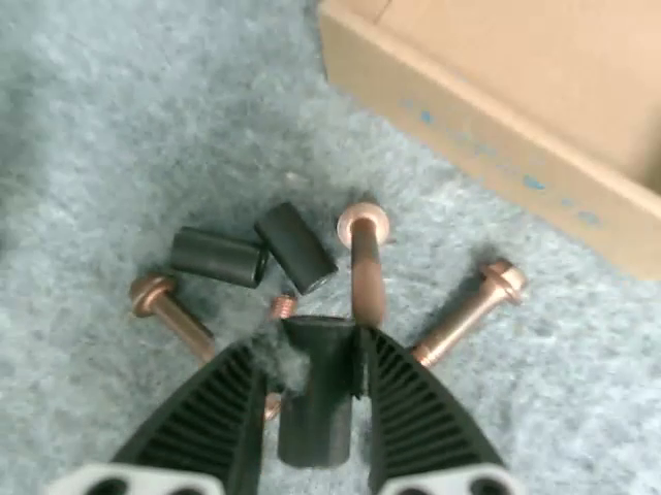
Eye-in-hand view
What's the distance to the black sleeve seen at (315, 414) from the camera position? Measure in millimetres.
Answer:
Around 117 mm.
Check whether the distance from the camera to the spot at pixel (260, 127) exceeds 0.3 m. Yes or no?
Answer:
No.
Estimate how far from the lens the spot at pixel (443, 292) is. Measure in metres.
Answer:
Depth: 0.186 m.
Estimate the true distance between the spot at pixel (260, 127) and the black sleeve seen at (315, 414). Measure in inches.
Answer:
Looks like 4.9 in.
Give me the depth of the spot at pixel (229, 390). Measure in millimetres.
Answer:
The spot at pixel (229, 390) sits about 97 mm away.
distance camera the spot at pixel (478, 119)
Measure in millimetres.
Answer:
Around 148 mm.
